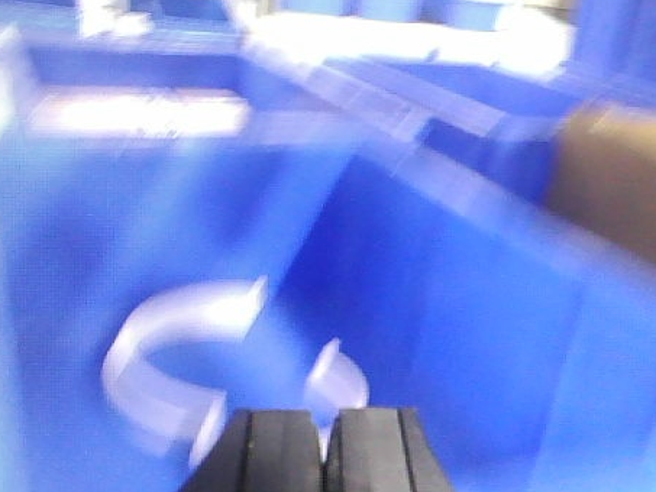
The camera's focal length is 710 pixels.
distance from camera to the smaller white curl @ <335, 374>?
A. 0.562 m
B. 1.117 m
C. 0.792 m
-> A.
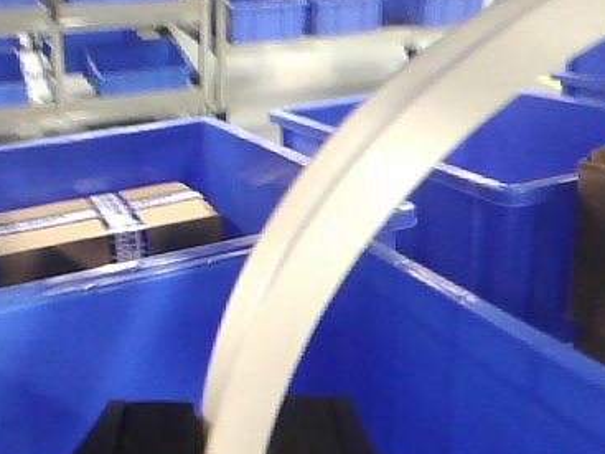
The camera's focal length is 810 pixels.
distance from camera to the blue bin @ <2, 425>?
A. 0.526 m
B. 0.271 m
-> A.
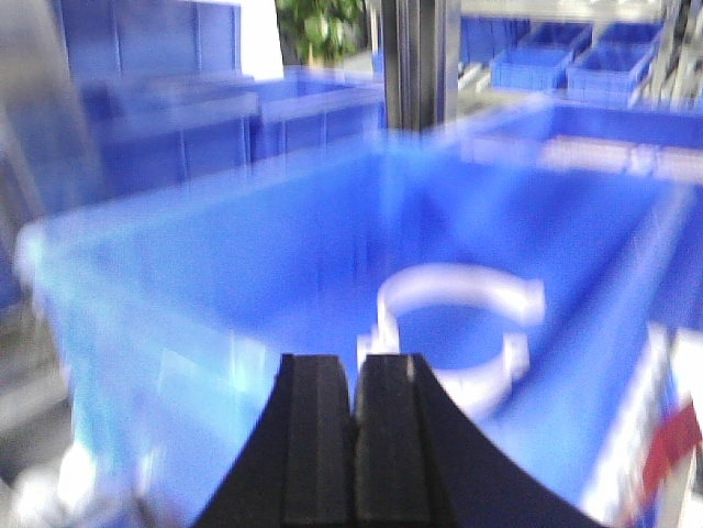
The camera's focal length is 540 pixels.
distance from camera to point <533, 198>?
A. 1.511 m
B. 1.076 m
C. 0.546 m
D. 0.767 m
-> C.
